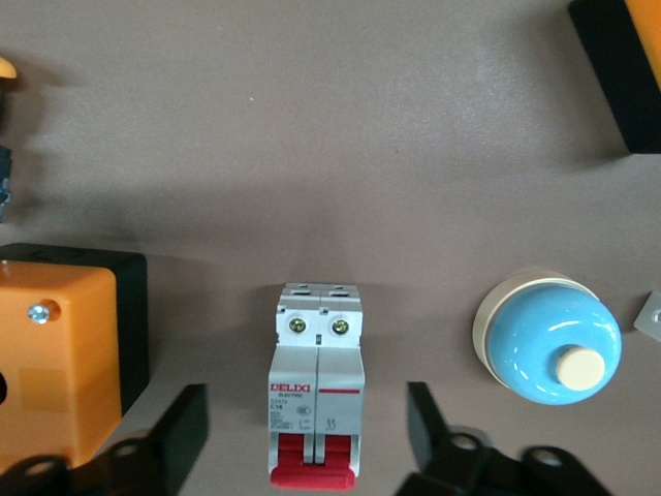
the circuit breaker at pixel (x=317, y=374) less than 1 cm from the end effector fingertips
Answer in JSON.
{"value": false}
